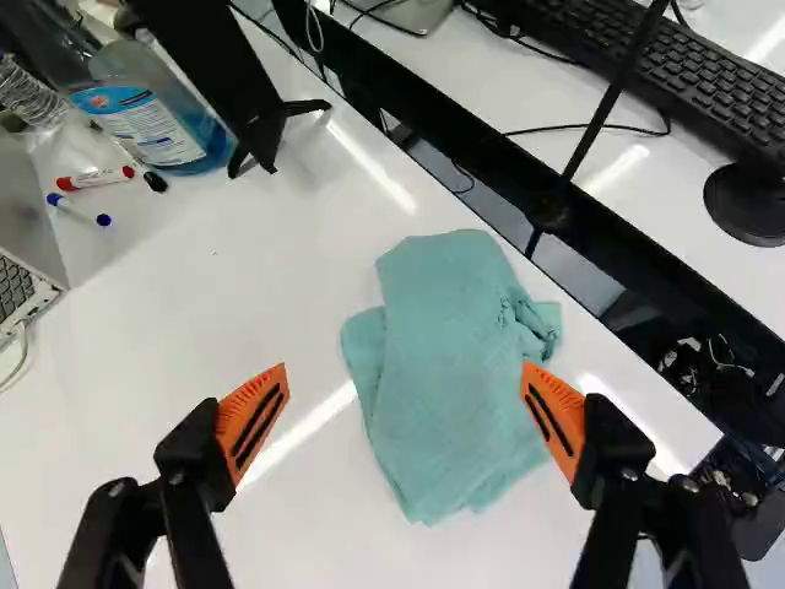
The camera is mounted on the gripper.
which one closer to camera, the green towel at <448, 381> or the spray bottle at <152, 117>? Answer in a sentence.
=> The green towel at <448, 381> and the spray bottle at <152, 117> differ in depth, and the closer of them is the green towel.
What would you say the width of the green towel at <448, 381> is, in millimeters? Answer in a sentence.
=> Measured across, the green towel at <448, 381> comes to 178 mm.
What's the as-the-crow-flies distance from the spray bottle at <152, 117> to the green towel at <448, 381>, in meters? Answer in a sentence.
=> The vector from the spray bottle at <152, 117> to the green towel at <448, 381> has a length of 0.393 m.
